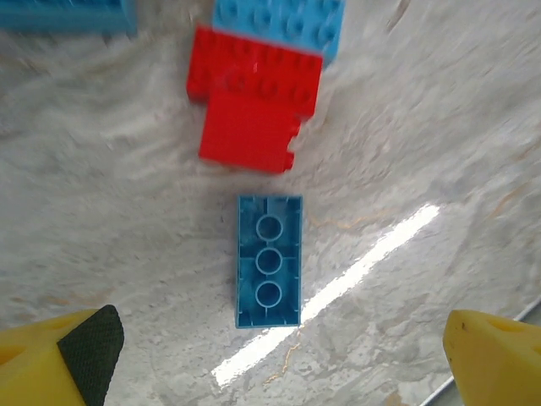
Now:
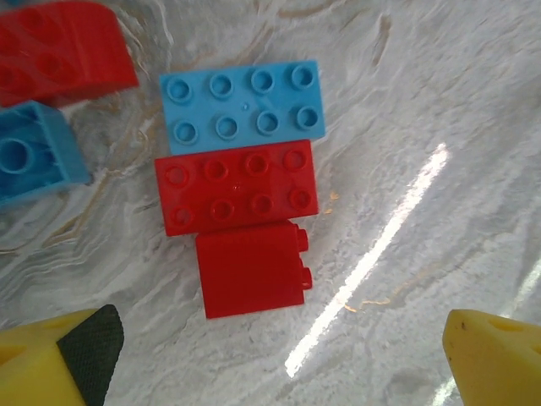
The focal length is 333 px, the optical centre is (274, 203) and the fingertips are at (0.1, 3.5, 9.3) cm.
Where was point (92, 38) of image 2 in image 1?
out of view
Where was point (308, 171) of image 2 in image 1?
[314, 78]
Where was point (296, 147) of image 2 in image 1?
[310, 56]
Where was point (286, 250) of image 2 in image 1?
[280, 128]
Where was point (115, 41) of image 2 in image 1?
out of view
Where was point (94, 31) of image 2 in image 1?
out of view
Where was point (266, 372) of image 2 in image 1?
[225, 253]
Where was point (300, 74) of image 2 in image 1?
[330, 2]
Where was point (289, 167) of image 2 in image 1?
[300, 68]
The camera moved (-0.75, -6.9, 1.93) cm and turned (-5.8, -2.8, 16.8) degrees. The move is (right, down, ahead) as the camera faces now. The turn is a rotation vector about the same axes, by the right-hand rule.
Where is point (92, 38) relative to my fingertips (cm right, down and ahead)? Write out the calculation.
Same point in image 1: out of view, so can't triangulate
Estimated depth ≈ 12.6 cm
Right of the camera = (x - centre x) × depth / focal length = (92 - 274) × 12.6 / 333 = -6.9 cm
Down from the camera = (y - centre y) × depth / focal length = (38 - 203) × 12.6 / 333 = -6.2 cm
Offset = (right, down, depth) - fingertips = (-6.9, -6.2, 12.6) - (0.1, 3.5, 9.3) = (-7.0, -9.7, 3.3) cm
Between the fingers? no
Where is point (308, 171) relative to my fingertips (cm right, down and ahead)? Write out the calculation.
Same point in image 1: (314, 78)
Lens distortion: small
Corrected for the turn = (314, 78) rotated by (5.8, 2.8, -16.8) degrees = (288, 29)
Shift in y = 29 - 171 = -142 px
Pixels from centre = 29 - 203 = -174 px
Depth = (focal length × move down - pixels from centre × move ahead) / shift = (333 × (-6.9) - (-174) × 1.93) / (-142) = (-2297.7 - (-335.82)) / (-142) = -1961.88 / (-142) = 13.8 cm
Right of the camera = (x - centre x) × depth / focal length = (308 - 274) × 13.8 / 333 = 1.4 cm
Down from the camera = (y - centre y) × depth / focal length = (171 - 203) × 13.8 / 333 = -1.3 cm
Offset = (right, down, depth) - fingertips = (1.4, -1.3, 13.8) - (0.1, 3.5, 9.3) = (1.3, -4.8, 4.5) cm
Between the fingers? no
